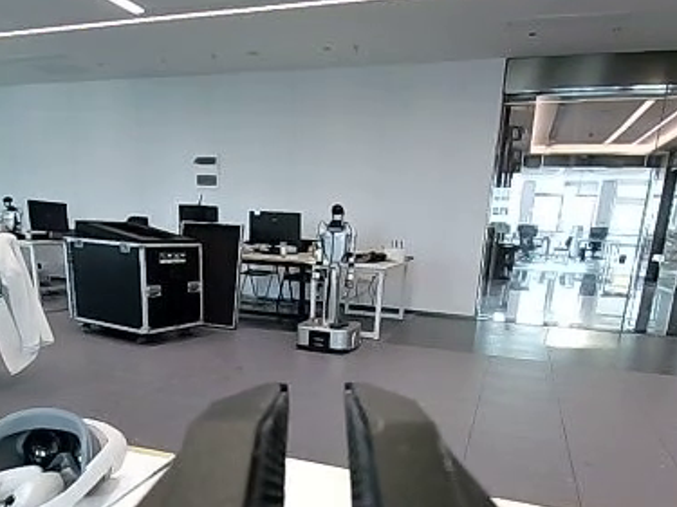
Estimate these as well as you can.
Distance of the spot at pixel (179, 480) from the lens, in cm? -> ~6.4 centimetres.
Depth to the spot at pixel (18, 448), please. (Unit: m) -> ~0.716 metres.
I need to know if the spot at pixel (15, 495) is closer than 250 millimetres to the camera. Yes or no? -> No.
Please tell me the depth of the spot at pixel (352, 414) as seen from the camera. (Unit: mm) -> ~81 millimetres.
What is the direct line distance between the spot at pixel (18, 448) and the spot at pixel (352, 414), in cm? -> ~82.0 centimetres.
